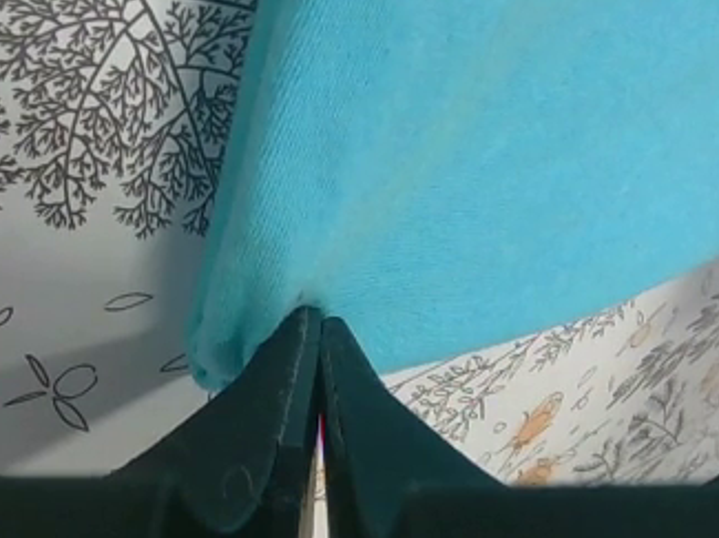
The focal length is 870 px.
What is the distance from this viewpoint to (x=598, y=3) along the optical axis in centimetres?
15.8

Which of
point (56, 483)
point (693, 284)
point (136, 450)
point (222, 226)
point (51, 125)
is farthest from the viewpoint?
point (693, 284)

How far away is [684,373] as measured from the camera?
0.34 m

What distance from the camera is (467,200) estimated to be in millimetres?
162

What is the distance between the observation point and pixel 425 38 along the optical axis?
5.11 inches

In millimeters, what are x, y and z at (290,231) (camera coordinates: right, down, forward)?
(-10, -6, 130)

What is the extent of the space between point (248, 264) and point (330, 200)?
1.6 cm

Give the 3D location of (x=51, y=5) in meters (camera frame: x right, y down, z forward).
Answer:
(-0.035, -0.030, 0.095)

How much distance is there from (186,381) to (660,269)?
151 mm

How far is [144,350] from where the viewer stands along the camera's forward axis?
136 millimetres

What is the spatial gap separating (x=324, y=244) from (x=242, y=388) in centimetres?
3.9

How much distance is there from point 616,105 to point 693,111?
0.04 metres

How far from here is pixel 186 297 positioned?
0.445 ft

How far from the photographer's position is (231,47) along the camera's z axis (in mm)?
115

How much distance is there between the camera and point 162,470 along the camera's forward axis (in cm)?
8.1

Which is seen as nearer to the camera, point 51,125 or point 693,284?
point 51,125

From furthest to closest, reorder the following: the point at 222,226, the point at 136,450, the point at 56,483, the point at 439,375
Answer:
the point at 439,375 > the point at 136,450 > the point at 222,226 > the point at 56,483

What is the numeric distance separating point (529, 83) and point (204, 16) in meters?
0.07

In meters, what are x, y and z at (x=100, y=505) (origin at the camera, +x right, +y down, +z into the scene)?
(-0.010, 0.009, 0.033)

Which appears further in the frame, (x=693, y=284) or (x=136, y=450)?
(x=693, y=284)

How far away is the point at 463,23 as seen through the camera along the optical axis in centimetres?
13.4

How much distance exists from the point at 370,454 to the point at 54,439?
0.225 ft
